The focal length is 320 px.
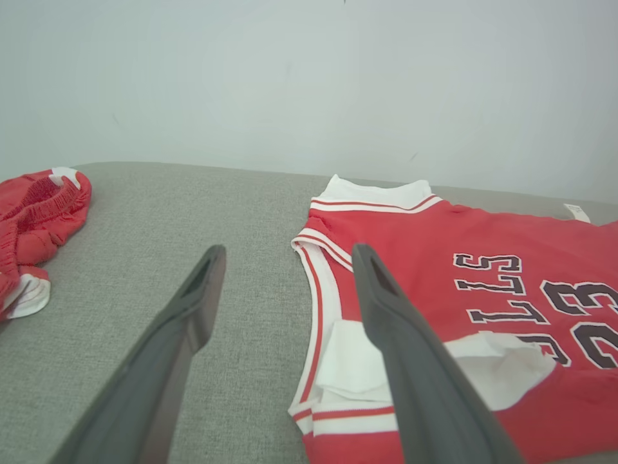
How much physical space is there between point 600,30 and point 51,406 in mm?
901

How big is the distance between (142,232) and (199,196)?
95mm

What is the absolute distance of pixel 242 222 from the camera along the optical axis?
1.064 ft

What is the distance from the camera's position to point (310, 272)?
26.6 cm

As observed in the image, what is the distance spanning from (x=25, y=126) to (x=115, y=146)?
18.1 cm

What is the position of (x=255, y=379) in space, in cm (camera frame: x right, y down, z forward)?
(-3.4, 9.3, 19.0)

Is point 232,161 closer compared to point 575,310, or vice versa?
point 575,310

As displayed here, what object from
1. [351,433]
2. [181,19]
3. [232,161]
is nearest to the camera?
[351,433]

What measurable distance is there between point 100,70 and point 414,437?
0.705 meters

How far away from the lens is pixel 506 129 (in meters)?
0.643

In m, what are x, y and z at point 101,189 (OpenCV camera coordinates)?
(-0.259, -0.053, 0.369)

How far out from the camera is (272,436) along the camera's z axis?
16.8 cm

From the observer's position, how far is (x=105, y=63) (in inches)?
20.99

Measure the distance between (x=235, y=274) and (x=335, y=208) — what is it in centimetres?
14.1

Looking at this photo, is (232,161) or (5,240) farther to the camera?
(232,161)

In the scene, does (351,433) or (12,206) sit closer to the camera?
(351,433)

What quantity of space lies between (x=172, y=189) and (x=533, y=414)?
39.8 cm

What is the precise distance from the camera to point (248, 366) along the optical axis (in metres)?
0.196

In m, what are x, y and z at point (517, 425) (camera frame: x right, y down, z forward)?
(0.120, 0.111, 0.177)

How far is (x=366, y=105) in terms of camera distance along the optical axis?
60.5 centimetres

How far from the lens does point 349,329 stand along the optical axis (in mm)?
204

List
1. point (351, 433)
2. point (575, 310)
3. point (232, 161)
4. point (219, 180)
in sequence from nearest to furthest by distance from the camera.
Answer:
point (351, 433), point (575, 310), point (219, 180), point (232, 161)

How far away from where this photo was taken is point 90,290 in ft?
0.739
